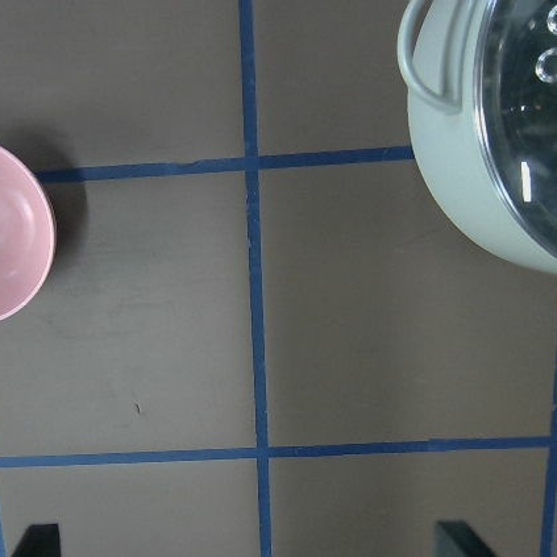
The gripper's remaining advance to be level with the pot located at 510,78 is 19 cm.
The lateral and vertical move bringing the gripper in line with the pot located at 510,78 is 16 cm right and 17 cm up.
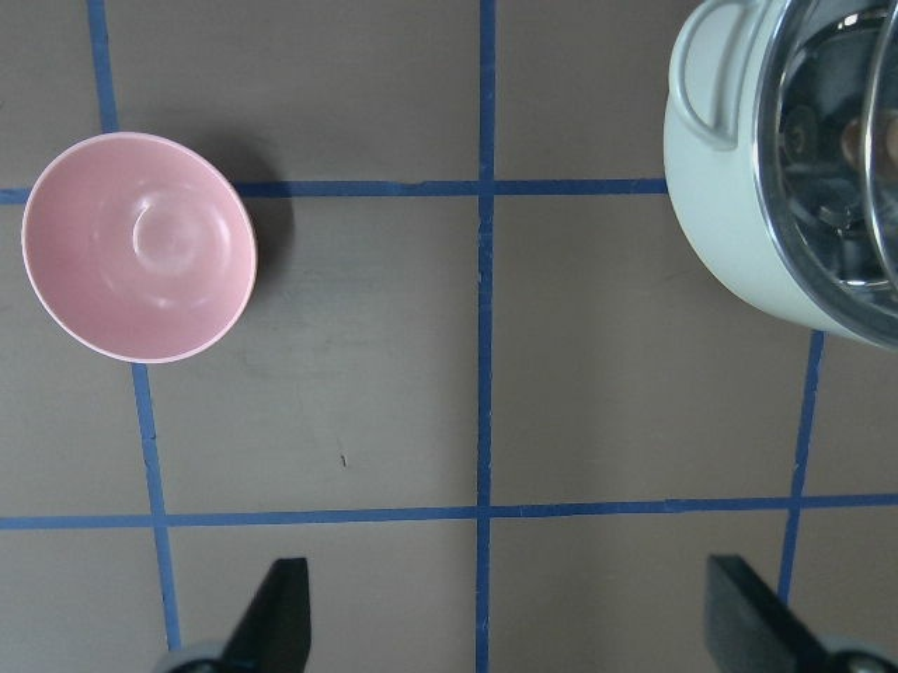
The gripper's remaining advance to be level with the pot located at 762,80 is 15 cm.
The lateral and vertical move bringing the gripper in line with the pot located at 762,80 is 13 cm right and 16 cm up.
